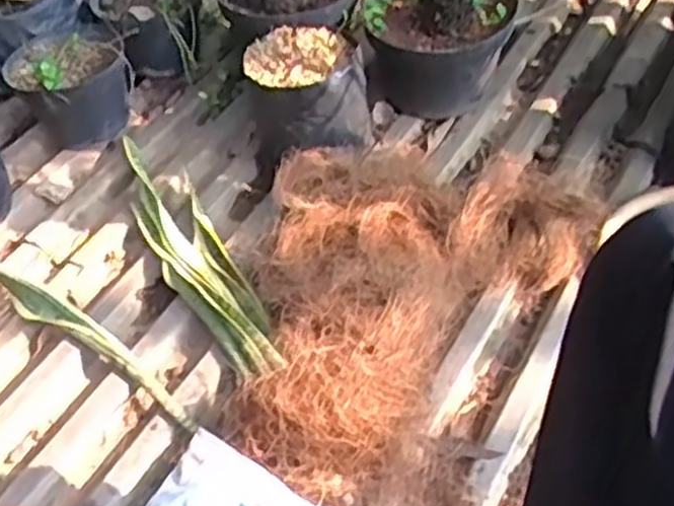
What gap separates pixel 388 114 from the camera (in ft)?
3.867

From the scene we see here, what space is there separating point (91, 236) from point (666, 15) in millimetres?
992

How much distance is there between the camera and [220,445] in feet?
2.661

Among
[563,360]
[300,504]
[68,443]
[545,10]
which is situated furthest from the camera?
[545,10]

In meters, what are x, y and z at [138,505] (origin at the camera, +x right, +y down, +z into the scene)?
(-0.205, 0.261, 0.822)

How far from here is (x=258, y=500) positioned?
0.740 m

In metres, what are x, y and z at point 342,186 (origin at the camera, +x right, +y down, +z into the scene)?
(0.006, -0.081, 0.974)

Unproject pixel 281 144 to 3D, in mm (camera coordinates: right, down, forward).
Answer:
(-74, -144, 1063)

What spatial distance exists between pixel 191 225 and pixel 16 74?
0.354 metres

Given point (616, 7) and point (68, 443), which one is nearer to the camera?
point (68, 443)

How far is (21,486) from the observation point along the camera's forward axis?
829 mm

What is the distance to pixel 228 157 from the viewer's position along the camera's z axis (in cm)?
112.1

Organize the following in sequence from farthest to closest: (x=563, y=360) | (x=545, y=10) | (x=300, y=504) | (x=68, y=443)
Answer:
(x=545, y=10) > (x=68, y=443) > (x=300, y=504) > (x=563, y=360)

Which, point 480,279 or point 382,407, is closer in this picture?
point 382,407

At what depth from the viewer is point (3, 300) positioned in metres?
0.995

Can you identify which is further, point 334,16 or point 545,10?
point 545,10

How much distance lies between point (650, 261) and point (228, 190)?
75.9 cm

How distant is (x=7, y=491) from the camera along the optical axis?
2.696 feet

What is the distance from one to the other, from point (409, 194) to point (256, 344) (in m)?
0.248

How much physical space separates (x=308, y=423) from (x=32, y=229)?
0.504m

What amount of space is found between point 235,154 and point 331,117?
15.8 cm

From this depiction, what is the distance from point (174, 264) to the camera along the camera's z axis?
99.4 cm

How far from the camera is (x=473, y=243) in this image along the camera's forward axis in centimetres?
88.2
